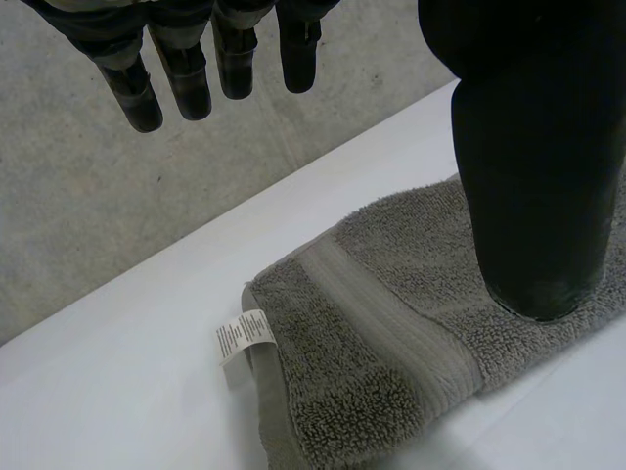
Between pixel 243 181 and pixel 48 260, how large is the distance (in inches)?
12.42

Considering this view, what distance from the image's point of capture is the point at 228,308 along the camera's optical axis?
1.220ft

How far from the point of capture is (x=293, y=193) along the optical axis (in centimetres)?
59.0

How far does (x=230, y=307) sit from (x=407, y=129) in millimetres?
431

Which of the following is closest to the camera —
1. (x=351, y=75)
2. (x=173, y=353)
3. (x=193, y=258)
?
(x=173, y=353)

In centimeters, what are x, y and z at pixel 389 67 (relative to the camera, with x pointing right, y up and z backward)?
(14.1, 31.8, -71.0)

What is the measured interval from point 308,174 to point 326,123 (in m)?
0.114

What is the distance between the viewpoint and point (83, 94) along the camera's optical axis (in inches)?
20.82

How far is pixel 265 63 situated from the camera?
61.9 cm

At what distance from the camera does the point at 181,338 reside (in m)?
0.361

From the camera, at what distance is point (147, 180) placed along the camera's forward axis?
59.1 cm

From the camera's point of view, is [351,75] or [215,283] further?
[351,75]

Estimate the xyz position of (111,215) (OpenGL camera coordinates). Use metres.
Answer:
(-0.309, 0.034, -0.584)

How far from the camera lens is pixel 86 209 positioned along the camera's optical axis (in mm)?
567

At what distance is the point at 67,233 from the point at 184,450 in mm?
452

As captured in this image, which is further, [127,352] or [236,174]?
[236,174]

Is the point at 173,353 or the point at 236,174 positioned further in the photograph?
the point at 236,174

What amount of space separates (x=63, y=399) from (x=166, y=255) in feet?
0.872

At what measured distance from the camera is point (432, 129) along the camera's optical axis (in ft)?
1.928

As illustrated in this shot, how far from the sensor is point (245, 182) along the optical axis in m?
0.656

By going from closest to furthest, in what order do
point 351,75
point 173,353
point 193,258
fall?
point 173,353
point 193,258
point 351,75

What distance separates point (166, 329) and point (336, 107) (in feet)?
1.591

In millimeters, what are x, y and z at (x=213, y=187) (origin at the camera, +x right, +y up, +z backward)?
(-166, 84, -637)
